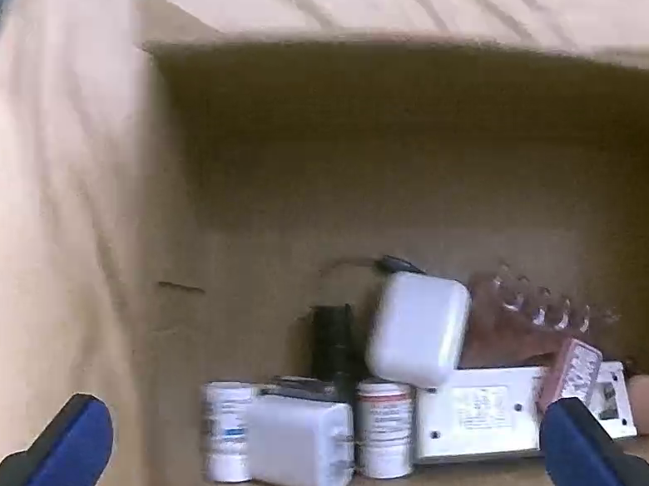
Question: Which side of the image would the white charger plug move toward on its way to the pink bottle, the left or the right?
A) right B) left
Answer: A) right

Question: When the white case at <418, 330> is moved to the pink bottle, does it go right or left in the photo?
A) left B) right
Answer: B) right

Question: width of the white case at <418, 330> more than 3 cm?
A) No B) Yes
Answer: B) Yes

Question: Pick down or up: on screen, which way is the white case at <418, 330> from the white charger plug?
A) up B) down
Answer: A) up

